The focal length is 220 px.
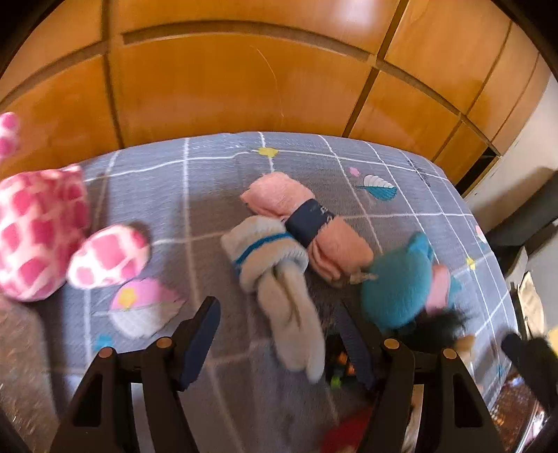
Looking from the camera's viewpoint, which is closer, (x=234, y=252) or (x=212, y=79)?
(x=234, y=252)

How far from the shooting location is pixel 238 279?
0.170m

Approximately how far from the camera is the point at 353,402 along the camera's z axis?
0.430ft

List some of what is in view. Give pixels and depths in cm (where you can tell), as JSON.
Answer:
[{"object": "grey checked bedspread", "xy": [216, 181], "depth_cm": 21.6}, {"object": "pink-and-white spotted plush", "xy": [38, 230]}, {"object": "dark band", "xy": [307, 223]}, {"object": "floor", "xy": [523, 195]}, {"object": "wooden wardrobe", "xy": [227, 87], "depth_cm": 22.9}, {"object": "pink dress", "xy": [439, 288], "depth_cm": 16.4}]

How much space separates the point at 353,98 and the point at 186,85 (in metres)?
0.267

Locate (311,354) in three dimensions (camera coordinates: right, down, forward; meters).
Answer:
(0.022, 0.071, 0.121)

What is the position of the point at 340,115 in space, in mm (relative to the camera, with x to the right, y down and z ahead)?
(113, -225, 319)

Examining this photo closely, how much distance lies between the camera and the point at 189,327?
3.13 inches

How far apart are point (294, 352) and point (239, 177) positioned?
0.594 feet

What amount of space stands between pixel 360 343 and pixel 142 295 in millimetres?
156

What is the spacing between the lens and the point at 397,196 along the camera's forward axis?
0.284m

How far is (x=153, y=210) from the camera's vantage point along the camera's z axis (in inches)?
7.20

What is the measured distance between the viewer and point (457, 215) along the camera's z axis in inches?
12.45

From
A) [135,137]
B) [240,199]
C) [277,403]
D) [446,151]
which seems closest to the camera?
[277,403]

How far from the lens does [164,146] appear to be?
231mm

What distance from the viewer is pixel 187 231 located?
0.181 m

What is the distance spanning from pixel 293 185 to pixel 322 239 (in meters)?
0.057

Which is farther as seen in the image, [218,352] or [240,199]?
[240,199]
